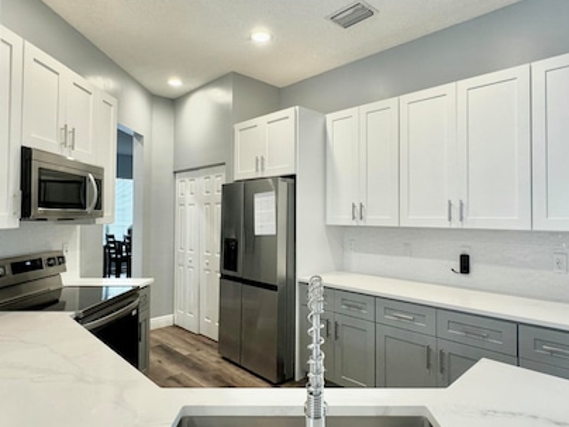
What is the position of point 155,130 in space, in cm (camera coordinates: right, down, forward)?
(-159, -104, 461)

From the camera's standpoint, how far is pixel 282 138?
3302 mm

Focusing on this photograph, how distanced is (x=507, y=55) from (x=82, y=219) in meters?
3.12

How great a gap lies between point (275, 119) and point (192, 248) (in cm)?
205

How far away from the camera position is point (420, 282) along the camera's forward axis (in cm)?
297

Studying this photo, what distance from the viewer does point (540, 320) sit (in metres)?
1.90

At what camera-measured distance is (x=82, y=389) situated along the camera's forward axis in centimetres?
106

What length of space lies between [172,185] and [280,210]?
221 cm

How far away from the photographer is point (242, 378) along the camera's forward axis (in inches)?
129

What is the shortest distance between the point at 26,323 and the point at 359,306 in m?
2.01

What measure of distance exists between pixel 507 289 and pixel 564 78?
138cm

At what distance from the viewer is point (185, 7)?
2.64m

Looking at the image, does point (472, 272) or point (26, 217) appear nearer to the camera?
point (26, 217)

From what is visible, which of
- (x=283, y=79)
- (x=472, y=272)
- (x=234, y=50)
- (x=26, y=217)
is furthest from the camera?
(x=283, y=79)

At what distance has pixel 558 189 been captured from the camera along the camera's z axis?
6.88ft

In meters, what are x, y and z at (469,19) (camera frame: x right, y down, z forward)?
(1.39, -1.46, 2.70)

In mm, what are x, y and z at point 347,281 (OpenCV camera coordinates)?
(509, 537, 2956)

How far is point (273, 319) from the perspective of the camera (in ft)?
10.2

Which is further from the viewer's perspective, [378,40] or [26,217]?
[378,40]

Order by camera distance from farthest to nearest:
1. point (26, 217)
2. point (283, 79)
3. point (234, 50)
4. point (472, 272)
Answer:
1. point (283, 79)
2. point (234, 50)
3. point (472, 272)
4. point (26, 217)

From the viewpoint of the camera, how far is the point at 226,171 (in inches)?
156

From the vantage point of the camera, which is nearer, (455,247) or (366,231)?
(455,247)

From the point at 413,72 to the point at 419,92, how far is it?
46 cm
